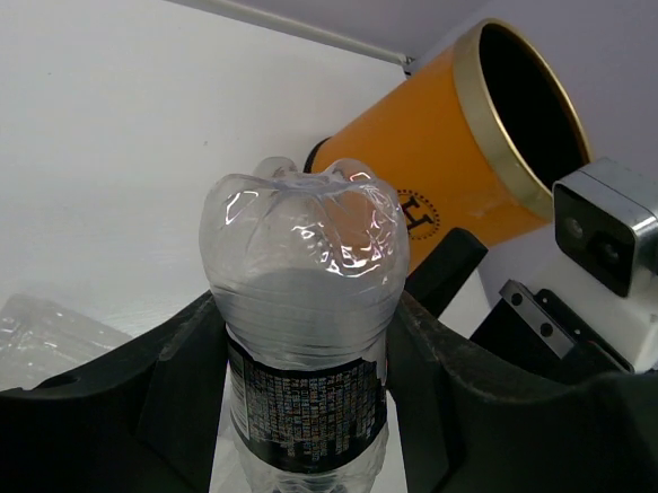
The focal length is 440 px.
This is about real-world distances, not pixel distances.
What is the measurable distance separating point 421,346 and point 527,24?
0.81 metres

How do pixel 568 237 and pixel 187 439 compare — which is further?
pixel 568 237

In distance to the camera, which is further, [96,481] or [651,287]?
[651,287]

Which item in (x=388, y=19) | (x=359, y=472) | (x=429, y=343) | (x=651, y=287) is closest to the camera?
(x=429, y=343)

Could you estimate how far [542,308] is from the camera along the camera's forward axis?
199mm

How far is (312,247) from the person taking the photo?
11.0 centimetres

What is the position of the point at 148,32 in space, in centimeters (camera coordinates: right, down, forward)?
(-20.3, -24.1, 49.3)

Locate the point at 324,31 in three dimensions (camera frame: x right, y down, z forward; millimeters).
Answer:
(-7, -348, 713)

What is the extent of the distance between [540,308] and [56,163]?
39.8 cm

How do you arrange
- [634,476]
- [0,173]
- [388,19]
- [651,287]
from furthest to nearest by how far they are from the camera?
[388,19], [0,173], [651,287], [634,476]

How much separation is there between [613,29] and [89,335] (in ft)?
2.56

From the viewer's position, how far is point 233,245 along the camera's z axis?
0.375ft

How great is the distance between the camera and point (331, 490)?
141 millimetres

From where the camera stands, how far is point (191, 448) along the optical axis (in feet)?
0.33

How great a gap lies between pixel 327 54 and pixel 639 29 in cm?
44.5

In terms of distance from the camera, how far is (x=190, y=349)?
10.1cm

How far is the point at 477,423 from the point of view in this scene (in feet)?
0.20

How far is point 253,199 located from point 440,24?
32.17 inches

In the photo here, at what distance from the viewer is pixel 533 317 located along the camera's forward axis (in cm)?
20.0

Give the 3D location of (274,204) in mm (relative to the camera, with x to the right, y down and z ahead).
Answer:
(-14, -11, 114)

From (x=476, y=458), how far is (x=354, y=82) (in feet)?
2.35

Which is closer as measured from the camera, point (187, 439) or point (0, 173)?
point (187, 439)

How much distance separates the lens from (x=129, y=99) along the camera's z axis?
452mm
